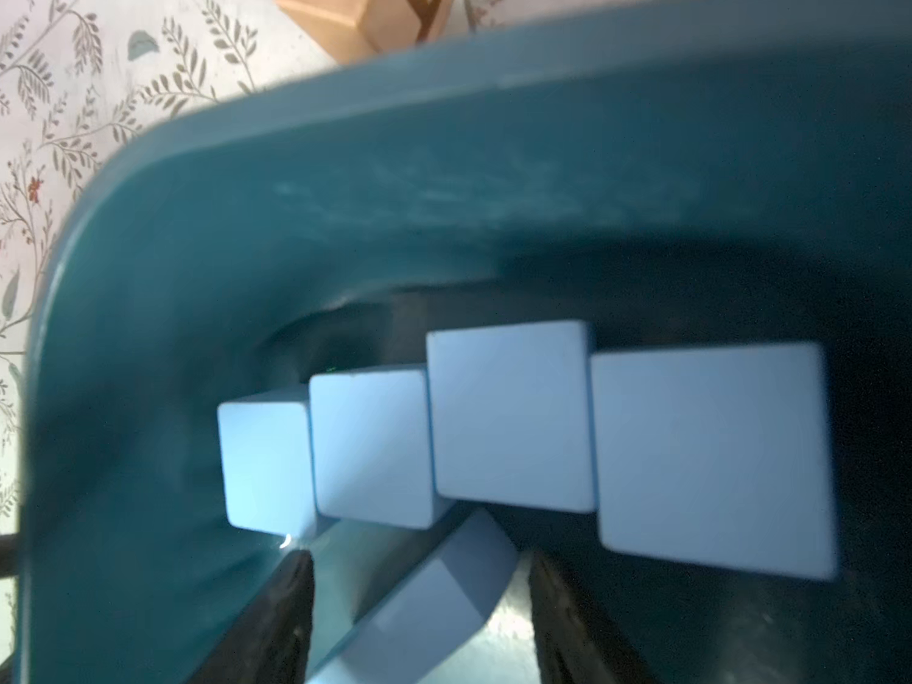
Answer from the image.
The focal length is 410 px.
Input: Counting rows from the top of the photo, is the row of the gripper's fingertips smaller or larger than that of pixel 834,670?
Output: Smaller.
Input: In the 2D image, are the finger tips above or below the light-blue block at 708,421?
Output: Below.
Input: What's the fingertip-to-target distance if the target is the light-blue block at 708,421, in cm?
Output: 6.7cm.
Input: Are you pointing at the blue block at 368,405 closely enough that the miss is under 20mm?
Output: No.
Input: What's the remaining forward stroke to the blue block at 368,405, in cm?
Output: 1.0cm.
